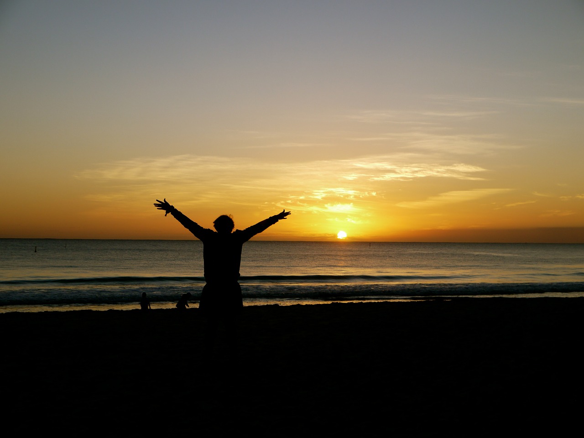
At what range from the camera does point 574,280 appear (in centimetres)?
3922

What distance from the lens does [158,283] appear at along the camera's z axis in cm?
3559

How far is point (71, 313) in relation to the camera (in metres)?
14.0

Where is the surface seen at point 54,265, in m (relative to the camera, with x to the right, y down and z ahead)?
(-30.94, 6.05, 56.00)

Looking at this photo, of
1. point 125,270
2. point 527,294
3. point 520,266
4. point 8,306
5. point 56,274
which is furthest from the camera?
point 520,266

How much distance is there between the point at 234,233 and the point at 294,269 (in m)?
50.2

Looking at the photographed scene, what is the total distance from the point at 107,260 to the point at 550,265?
69.4m

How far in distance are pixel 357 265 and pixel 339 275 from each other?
889 inches

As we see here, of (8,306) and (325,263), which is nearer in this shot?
(8,306)

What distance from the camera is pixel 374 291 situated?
28.8m

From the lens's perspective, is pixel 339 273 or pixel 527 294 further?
pixel 339 273

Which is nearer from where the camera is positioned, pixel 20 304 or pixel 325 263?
pixel 20 304

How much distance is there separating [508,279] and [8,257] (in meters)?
74.7

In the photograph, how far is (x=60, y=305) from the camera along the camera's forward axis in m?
20.9

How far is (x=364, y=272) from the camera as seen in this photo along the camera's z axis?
49875 mm

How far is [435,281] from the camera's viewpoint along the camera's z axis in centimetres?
3856

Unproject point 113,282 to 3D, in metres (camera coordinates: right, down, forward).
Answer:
(-15.25, 5.41, 36.72)

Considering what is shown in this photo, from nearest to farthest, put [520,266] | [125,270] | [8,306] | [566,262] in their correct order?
[8,306], [125,270], [520,266], [566,262]

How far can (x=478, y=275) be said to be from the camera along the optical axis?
4550 centimetres

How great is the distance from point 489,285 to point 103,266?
46.7 m

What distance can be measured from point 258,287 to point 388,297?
31.2ft

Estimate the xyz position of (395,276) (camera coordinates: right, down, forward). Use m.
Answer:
(10.97, 6.08, 45.53)

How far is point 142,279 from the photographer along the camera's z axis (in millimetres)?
38625
